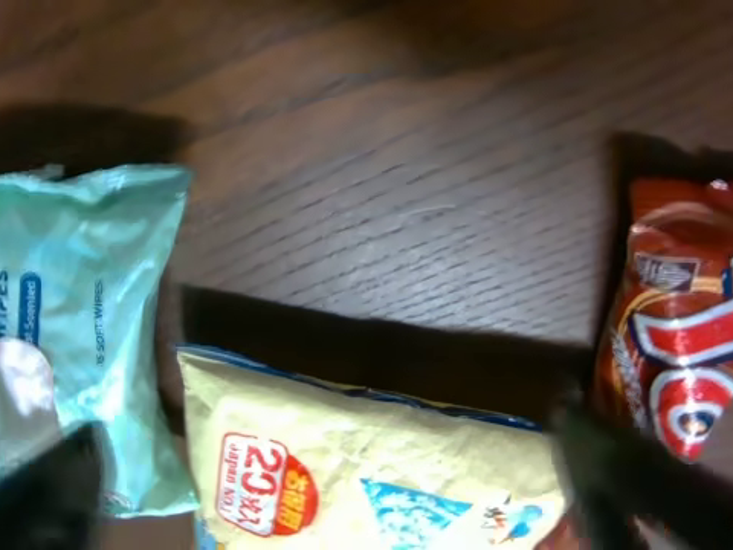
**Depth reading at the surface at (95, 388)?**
0.123 m

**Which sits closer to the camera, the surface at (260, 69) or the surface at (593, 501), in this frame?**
the surface at (593, 501)

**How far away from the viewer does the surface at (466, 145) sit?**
0.125 m

